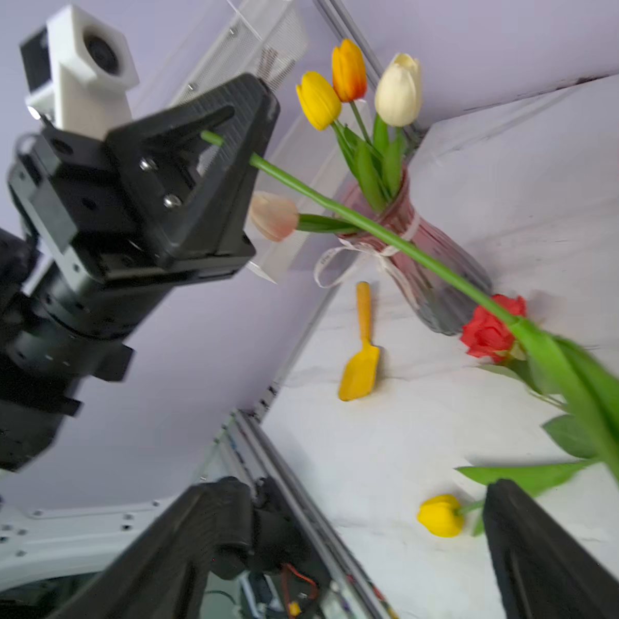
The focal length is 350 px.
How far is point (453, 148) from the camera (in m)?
0.679
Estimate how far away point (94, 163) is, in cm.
15.3
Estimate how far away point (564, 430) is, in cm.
32.8
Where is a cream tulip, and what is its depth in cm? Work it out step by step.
Pixel: (397, 88)
Endpoints: (376, 90), (422, 90)
Span in the image = 422 - 376 = 46 px
Real span ≈ 3.5 cm
Distance from the camera = focal length × real span / span in the image = 350 × 3.5 / 46 = 26.6 cm
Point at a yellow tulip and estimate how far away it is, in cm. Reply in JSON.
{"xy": [318, 101], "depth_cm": 31.5}
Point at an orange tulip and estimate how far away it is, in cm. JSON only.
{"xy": [348, 70], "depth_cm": 31.1}
